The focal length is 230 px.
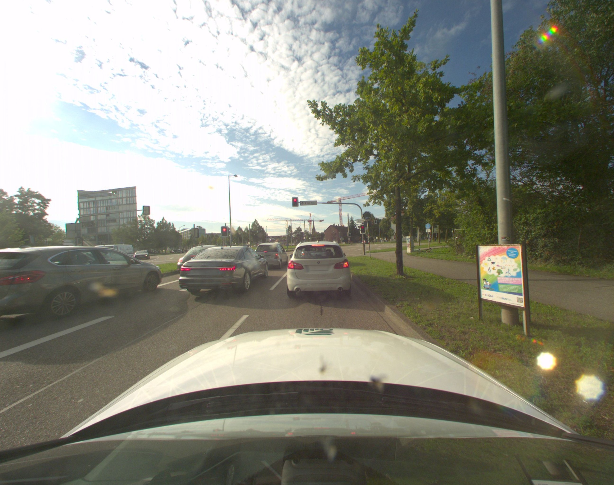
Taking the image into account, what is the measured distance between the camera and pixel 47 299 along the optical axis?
4.70 metres

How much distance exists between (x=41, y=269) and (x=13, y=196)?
231ft

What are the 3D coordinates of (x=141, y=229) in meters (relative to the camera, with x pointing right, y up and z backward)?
(-49.23, 3.40, -66.67)

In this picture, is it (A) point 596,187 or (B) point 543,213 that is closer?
(A) point 596,187

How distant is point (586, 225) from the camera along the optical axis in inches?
264

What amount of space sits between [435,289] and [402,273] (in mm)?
1900

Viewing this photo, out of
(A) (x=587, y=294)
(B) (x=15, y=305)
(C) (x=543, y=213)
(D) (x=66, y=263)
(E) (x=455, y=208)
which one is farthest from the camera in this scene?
(E) (x=455, y=208)

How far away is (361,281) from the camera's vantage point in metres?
7.84

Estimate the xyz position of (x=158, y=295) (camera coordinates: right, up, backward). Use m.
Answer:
(-4.72, -1.65, -7.12)

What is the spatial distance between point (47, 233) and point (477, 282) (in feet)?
243

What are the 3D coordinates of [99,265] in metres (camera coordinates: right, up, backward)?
(-5.41, -0.60, -5.88)

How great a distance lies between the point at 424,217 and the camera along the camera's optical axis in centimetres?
2947

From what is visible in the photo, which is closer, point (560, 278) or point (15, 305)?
point (15, 305)

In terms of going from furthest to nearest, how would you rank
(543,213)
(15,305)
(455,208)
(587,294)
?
(455,208) > (543,213) > (587,294) > (15,305)

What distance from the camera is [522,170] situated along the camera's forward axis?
9.15 metres

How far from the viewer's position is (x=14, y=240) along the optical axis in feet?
87.5

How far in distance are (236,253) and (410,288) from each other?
4.96 meters

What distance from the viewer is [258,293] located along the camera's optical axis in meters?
7.08

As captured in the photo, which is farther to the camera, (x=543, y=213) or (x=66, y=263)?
(x=543, y=213)

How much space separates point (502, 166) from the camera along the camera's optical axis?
3.52 metres

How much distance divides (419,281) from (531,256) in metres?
5.01

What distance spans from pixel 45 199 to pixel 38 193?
1666 mm

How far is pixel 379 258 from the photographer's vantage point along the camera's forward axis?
17485 mm
